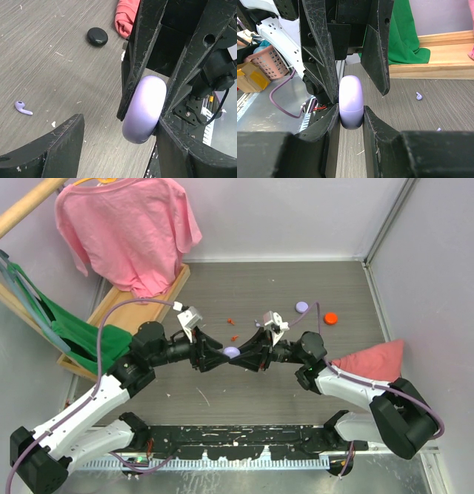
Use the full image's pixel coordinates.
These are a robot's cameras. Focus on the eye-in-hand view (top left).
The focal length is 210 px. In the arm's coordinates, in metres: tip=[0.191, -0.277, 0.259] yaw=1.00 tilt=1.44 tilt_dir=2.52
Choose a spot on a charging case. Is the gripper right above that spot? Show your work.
Charging case: pixel (96, 36)
Spot straight below the gripper: (118, 119)
Offset right in the image ≈ 0.025 m, after correcting for the viewing angle (in raw pixels, the point is left of the landing spot)
Offset up in the image ≈ 0.299 m
Image right, in the arm's axes = (cos(yaw), sin(yaw)) = (cos(1.00), sin(1.00)) = (0.540, 0.841)
Image up, in the arm's axes = (-sin(yaw), cos(yaw)) = (-0.841, 0.540)
Move = offset right × image right + offset up × image up = 0.025 × (0.540, 0.841) + 0.299 × (-0.841, 0.540) = (-0.238, 0.182) m
Goal = tip + move = (0.191, -0.277) + (-0.238, 0.182) = (-0.047, -0.095) m
Length of the move = √((-0.238)² + 0.182²) = 0.300 m
Lined up (within 0.02 m)? 0.300 ≥ 0.02, so no
